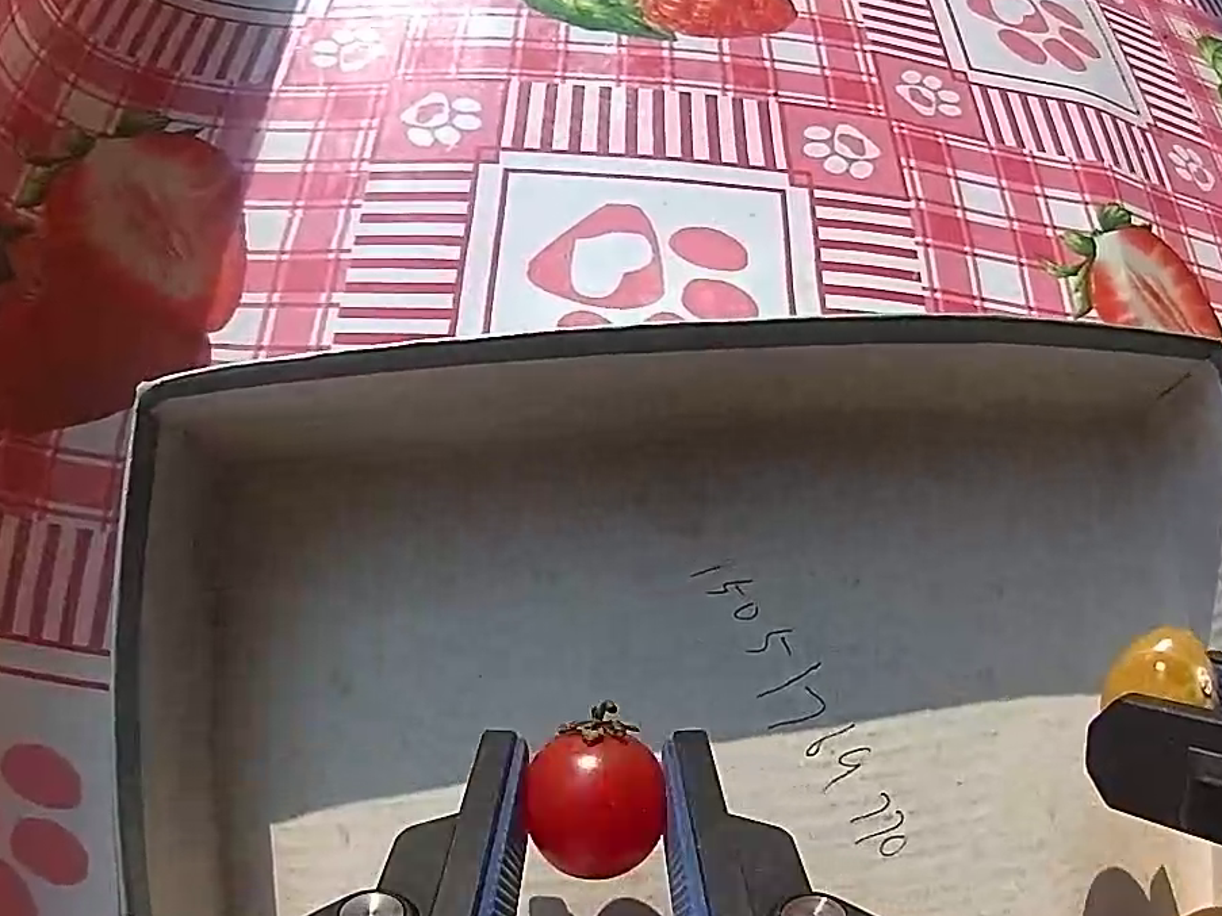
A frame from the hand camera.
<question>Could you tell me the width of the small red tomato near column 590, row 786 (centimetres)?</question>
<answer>2.0cm.</answer>
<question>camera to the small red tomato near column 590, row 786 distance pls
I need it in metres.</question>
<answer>0.106m.</answer>
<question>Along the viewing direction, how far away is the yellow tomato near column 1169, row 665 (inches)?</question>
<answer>4.6in.</answer>
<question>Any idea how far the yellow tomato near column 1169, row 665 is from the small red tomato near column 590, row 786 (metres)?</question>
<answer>0.099m.</answer>
